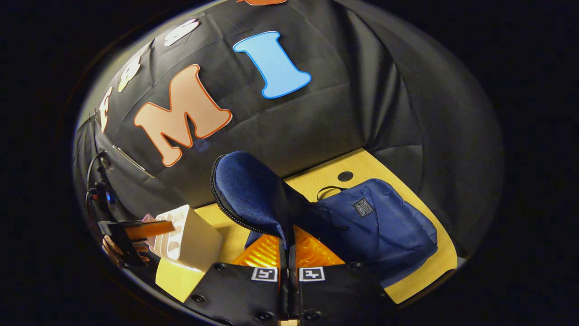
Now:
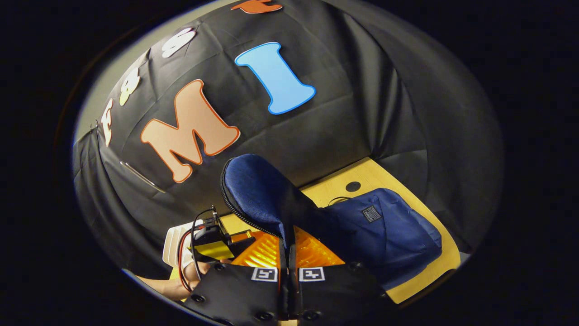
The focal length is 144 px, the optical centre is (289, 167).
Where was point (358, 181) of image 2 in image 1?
[350, 171]
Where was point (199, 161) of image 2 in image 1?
[189, 144]
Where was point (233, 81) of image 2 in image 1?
[229, 66]
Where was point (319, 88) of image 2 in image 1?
[315, 75]
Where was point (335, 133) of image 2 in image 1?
[329, 121]
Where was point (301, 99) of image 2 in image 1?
[296, 85]
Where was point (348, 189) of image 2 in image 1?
[340, 179]
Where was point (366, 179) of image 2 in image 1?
[359, 170]
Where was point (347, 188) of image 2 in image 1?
[339, 178]
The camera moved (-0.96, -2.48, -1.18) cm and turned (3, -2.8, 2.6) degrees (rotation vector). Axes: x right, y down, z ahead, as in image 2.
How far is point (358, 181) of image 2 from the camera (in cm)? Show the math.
In image 1: (350, 171)
Lens distortion: small
Corrected for the turn = (350, 171) rotated by (-3, 2.8, -2.6) degrees = (359, 176)
Shift in y = 176 − 181 = -5 px, too small to triangulate
Depth by eye ≈ 45.0 cm
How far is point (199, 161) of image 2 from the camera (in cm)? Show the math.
In image 1: (189, 144)
Lens distortion: too large to triangulate
Depth by eye ≈ 43.5 cm
